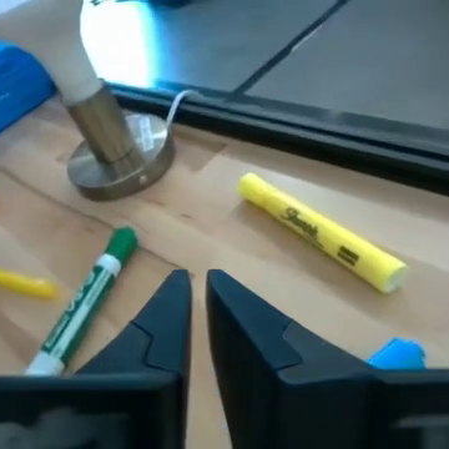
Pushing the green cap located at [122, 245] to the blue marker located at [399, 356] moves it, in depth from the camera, closer
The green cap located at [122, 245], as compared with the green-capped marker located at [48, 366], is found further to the right in the image.
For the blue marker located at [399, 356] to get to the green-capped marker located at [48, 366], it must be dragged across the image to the left.
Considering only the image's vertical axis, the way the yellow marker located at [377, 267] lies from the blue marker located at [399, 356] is up.
